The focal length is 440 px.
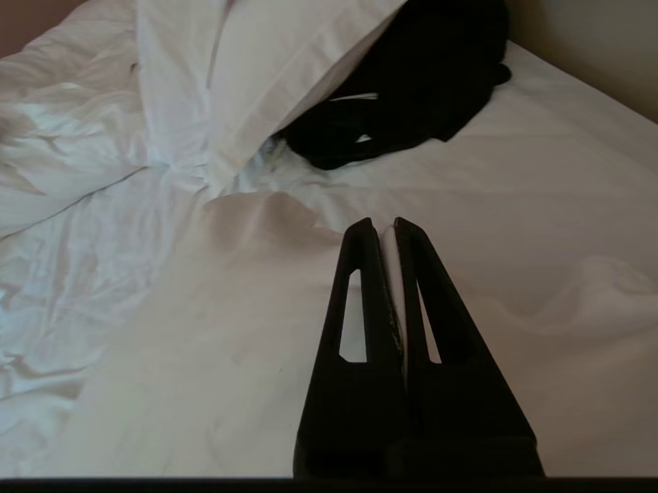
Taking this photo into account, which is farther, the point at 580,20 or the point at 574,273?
the point at 580,20

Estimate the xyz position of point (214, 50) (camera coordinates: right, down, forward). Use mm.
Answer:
(-174, -299, 679)

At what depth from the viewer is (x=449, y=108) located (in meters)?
0.654

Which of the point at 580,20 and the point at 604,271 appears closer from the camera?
the point at 604,271

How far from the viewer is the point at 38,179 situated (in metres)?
0.931

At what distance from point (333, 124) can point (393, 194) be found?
172 millimetres

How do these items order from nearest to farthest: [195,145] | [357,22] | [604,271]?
[604,271] → [357,22] → [195,145]

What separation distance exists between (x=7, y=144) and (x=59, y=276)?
0.323 metres

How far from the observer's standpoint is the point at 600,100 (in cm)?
59.5

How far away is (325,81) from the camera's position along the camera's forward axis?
2.135 feet

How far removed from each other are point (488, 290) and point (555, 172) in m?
0.185

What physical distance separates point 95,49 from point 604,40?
1.180m

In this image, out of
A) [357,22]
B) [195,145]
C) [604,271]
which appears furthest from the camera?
[195,145]

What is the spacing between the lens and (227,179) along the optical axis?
0.677 meters

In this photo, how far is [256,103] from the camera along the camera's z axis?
0.647m

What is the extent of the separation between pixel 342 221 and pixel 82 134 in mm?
593

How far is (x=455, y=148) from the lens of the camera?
62.8 cm

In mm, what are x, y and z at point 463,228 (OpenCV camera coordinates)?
(170, -23, 548)

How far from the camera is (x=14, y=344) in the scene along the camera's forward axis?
781mm

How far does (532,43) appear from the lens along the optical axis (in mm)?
728

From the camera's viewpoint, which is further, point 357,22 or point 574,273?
point 357,22

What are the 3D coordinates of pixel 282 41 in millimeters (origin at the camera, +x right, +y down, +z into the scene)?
(-65, -289, 624)

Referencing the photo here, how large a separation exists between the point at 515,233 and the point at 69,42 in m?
1.268
